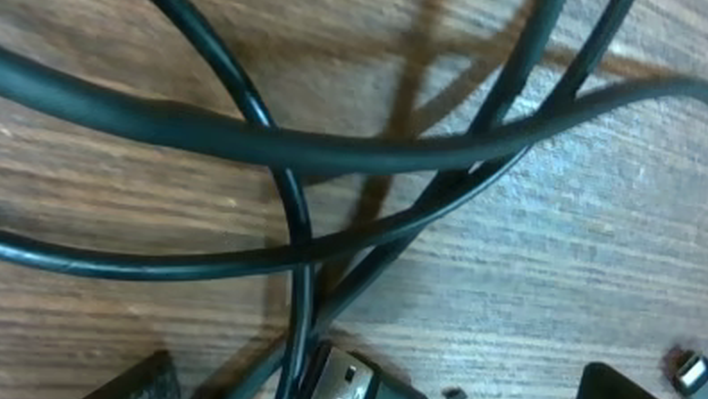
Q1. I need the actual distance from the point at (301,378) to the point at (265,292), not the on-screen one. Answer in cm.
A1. 1.8

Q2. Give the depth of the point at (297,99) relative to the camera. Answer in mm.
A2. 89

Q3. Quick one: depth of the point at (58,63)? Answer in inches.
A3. 3.0

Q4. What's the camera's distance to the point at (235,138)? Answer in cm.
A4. 7.3

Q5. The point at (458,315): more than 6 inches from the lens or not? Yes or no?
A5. no

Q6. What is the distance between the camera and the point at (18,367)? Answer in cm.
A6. 9.0

